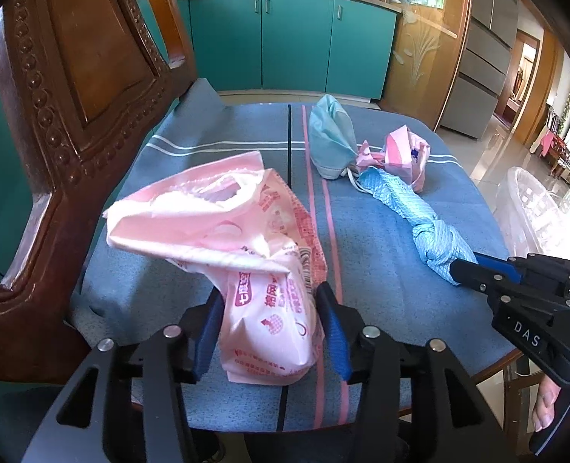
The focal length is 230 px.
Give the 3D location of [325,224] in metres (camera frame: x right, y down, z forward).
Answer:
(0.035, -0.006, 0.195)

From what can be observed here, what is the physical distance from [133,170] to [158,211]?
0.197 metres

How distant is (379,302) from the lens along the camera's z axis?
0.153 metres

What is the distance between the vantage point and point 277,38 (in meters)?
1.037

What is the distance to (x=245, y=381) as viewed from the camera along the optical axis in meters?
0.108

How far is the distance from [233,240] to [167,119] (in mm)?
250

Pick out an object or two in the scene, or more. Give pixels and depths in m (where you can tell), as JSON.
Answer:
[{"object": "white lattice basket", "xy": [533, 206]}, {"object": "blue striped seat cover", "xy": [386, 289], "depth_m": 0.160}, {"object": "pink plastic bag", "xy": [405, 149], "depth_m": 0.180}, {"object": "pale teal mask", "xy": [329, 138], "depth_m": 0.204}, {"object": "knotted light-blue cloth", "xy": [405, 206], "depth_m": 0.178}, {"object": "crumpled pink printed wrapper", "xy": [242, 251], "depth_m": 0.092}]

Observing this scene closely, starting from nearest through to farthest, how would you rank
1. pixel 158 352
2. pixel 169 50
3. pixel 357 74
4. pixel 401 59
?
pixel 158 352 < pixel 169 50 < pixel 401 59 < pixel 357 74

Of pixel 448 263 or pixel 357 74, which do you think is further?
pixel 357 74

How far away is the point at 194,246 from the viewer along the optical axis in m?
0.087

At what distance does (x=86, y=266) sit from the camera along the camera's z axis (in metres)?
0.154

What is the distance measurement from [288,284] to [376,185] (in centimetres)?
15.4

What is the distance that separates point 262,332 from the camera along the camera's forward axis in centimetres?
9.3

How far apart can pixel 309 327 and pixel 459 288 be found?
0.158 meters

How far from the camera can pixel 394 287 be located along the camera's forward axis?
0.527ft

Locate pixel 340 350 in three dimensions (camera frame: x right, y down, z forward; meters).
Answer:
(0.021, 0.044, 0.076)

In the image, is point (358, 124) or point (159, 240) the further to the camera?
point (358, 124)

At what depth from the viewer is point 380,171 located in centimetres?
18.9
